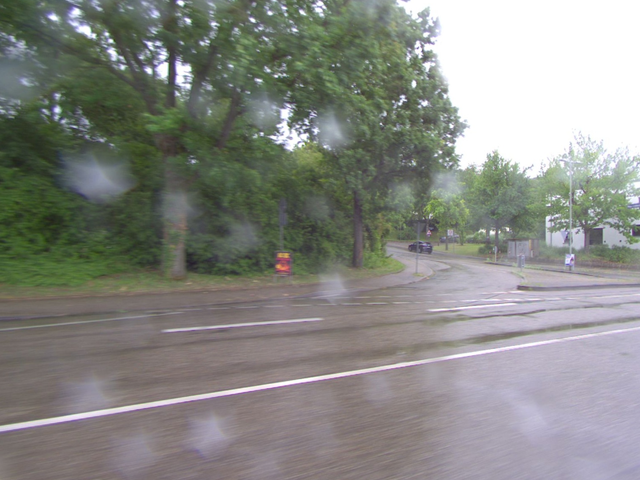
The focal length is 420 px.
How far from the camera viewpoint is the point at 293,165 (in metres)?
25.9

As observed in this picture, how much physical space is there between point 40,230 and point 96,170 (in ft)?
9.89

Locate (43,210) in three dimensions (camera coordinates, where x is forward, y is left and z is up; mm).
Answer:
(14912, 9341, 963)

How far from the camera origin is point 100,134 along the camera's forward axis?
19661 mm

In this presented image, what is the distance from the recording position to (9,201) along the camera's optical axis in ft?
46.0

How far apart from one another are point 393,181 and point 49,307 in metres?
19.9

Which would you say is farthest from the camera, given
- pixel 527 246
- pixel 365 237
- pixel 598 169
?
pixel 527 246

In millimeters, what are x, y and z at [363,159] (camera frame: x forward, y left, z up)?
(18709, -1956, 3511)

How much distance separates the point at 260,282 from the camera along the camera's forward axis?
51.0ft

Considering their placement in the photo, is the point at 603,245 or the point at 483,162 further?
the point at 483,162

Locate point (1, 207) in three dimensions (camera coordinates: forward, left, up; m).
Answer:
(14.01, 10.07, 0.98)

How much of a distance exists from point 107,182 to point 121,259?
4.02 metres

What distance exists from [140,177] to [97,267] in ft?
12.5

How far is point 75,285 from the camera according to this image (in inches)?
505

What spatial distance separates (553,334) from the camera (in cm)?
681

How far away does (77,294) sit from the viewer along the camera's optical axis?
11909mm

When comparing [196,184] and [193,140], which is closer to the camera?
[193,140]

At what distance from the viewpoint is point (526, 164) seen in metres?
50.4

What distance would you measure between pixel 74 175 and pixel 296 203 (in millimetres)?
9901

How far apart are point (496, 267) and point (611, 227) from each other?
30808mm

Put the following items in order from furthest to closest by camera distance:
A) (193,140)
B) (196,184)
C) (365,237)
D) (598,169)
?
(598,169) → (365,237) → (196,184) → (193,140)

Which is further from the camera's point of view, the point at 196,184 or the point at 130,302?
the point at 196,184

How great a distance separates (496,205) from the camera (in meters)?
49.3
